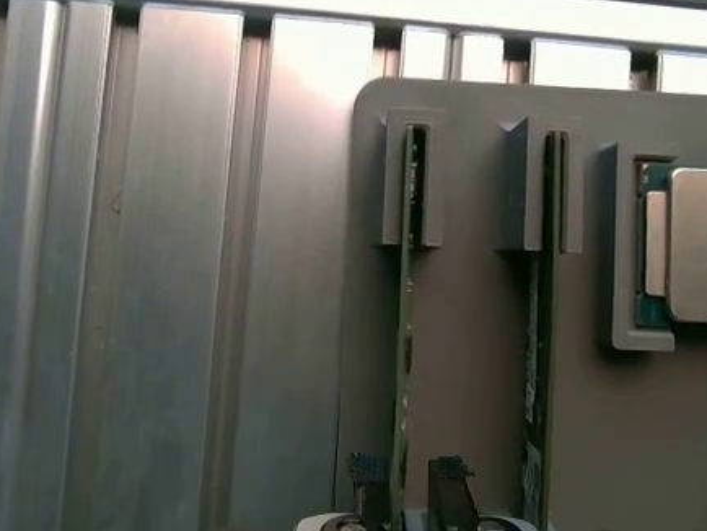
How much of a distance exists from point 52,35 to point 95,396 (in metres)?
0.11

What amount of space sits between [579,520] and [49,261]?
0.565 feet

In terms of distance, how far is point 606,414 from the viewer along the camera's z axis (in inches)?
7.23

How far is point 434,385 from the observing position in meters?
0.18

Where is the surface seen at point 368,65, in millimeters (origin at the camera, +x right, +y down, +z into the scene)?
(5, -61, 193)

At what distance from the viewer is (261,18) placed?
19.5cm

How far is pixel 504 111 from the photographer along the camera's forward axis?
18.6 centimetres

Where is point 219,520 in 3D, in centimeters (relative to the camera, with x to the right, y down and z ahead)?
(-3.9, 7.5, 19.4)

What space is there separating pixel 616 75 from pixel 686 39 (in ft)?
0.09

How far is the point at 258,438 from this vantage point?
194 millimetres

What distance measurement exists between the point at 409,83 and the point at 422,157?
0.113ft

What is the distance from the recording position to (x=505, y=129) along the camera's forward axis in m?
0.18

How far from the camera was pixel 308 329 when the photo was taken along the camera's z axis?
0.19 m

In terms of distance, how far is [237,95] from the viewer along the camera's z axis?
0.20 m

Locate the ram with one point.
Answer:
[409,316]

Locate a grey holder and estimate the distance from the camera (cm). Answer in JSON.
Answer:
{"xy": [479, 381], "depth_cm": 18.5}
